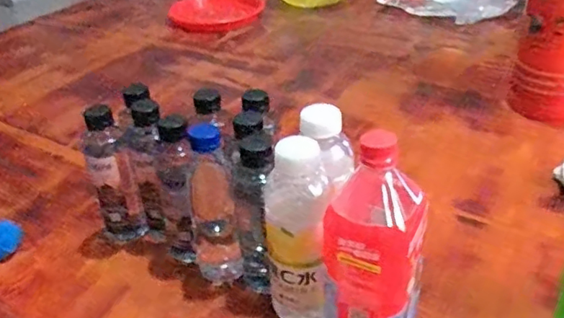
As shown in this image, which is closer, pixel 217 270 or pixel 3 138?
pixel 217 270

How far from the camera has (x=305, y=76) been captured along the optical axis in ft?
3.56

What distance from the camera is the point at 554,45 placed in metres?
0.82

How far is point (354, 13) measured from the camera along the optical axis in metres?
1.38

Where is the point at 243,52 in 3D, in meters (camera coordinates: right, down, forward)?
(-0.086, -0.235, 1.227)

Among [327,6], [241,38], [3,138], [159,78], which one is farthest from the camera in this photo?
[327,6]

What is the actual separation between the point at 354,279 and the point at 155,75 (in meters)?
0.83

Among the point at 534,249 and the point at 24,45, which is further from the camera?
the point at 24,45

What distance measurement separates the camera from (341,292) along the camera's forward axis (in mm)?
504

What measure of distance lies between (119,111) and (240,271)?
0.23 meters

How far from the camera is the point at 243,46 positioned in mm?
1260

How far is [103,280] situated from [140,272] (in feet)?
0.14

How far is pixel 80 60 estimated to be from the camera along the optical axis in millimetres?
1264

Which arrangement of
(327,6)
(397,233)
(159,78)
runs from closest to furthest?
(397,233) < (159,78) < (327,6)

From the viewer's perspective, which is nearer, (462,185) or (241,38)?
(462,185)

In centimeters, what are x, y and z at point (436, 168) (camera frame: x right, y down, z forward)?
(20.1, 1.2, 74.7)

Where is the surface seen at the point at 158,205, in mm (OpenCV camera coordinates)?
(-148, 56, 668)

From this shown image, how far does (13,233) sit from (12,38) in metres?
0.83

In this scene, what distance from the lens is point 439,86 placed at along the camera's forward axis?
99.5 cm

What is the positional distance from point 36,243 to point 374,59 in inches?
28.15

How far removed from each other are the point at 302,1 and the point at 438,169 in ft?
2.84

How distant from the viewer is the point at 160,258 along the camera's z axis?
0.67 meters

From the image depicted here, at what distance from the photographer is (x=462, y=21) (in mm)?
1236
